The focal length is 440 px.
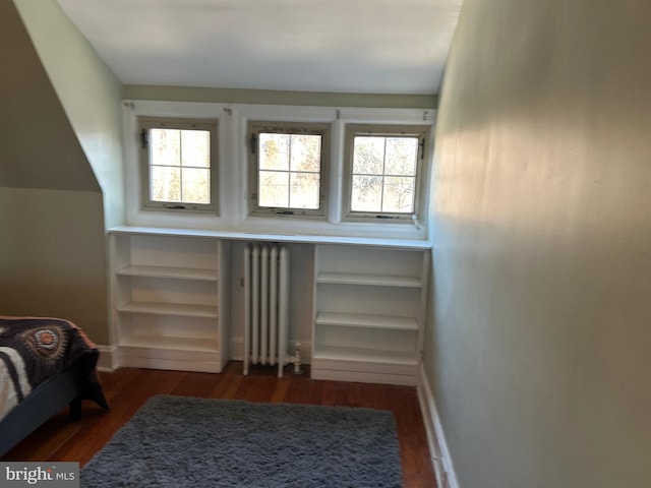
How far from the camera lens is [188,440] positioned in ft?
7.93

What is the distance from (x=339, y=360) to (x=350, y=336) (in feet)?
0.84

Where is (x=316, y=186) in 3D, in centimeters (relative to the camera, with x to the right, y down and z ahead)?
(-6, -43, 332)

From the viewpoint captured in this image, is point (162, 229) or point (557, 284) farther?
point (162, 229)

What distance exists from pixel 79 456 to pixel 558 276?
2.40 metres

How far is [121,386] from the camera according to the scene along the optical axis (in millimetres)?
3010

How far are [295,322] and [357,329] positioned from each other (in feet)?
1.57

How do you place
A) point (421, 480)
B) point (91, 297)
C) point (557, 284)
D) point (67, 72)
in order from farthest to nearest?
point (91, 297)
point (67, 72)
point (421, 480)
point (557, 284)

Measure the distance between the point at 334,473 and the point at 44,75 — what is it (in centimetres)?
265

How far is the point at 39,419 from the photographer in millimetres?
2244

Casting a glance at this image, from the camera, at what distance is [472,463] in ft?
5.33

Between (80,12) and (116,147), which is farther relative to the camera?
(116,147)

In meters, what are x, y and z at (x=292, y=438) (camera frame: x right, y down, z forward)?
(-0.18, 1.08, 2.47)

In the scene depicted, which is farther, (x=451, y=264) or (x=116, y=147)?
(x=116, y=147)

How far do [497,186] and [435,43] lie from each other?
1489 millimetres

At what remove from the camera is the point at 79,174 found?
2.92 metres

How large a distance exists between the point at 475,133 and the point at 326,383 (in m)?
2.04

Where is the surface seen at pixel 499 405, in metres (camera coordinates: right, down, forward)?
(0.53, 0.49, 1.35)

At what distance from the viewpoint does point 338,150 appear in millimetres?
3209

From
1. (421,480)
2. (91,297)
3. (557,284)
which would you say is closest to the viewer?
(557,284)

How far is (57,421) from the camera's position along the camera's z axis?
8.39 ft

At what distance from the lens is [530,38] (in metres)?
1.25

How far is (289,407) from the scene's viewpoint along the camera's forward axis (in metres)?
2.80
